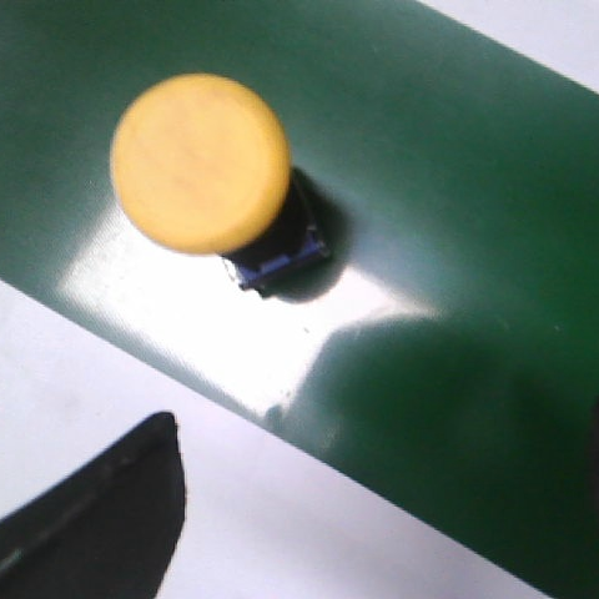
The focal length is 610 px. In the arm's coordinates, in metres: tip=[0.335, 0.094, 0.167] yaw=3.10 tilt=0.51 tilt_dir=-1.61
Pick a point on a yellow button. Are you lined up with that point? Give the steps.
Yellow button: pixel (200, 156)
Spot straight below the gripper: (394, 422)
Gap right in the picture ≈ -0.036 m
Gap up in the picture ≈ 0.057 m
Picture right, in the arm's axes = (cos(yaw), sin(yaw)) = (cos(3.10), sin(3.10)) = (-0.999, 0.042)
Picture up, in the arm's axes = (-sin(yaw), cos(yaw)) = (-0.042, -0.999)
Move = gap right · picture right + gap up · picture up = -0.036 · (-0.999, 0.042) + 0.057 · (-0.042, -0.999) = (0.034, -0.058) m
Target = tip + move = (0.335, 0.094) + (0.034, -0.058) = (0.369, 0.036) m
Distance to move = √(0.034² + (-0.058)²) = 0.067 m
Lined up (within 0.02 m)? 0.067 ≥ 0.02, so no
